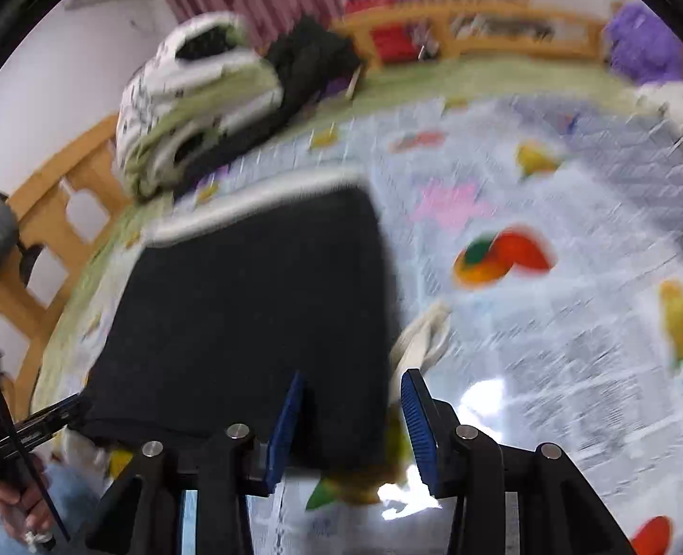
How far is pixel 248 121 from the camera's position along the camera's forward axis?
24.32 inches

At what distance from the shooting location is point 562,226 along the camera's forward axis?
0.197 m

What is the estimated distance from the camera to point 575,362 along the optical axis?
126 millimetres

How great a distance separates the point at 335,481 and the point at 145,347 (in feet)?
0.636

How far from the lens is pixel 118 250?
578 millimetres

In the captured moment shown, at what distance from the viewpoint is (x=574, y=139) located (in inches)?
10.66

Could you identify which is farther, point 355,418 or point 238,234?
point 238,234

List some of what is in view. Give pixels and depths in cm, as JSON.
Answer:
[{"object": "pants", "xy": [250, 301], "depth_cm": 18.9}, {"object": "white drawstring", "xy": [421, 334], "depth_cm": 17.4}]

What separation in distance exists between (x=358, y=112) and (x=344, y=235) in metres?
0.502

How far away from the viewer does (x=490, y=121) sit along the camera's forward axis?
14.22 inches

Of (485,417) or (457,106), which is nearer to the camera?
(485,417)

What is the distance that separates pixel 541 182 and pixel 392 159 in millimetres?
187

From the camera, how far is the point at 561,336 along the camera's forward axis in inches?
5.55

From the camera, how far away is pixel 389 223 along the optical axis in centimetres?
27.3

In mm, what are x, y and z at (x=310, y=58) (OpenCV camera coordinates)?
(-86, -573, 602)

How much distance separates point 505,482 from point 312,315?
0.127 meters

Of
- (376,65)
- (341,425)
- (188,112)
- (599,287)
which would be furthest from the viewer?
(376,65)

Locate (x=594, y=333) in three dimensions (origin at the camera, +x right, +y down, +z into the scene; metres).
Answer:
(0.159, 0.032, 0.130)
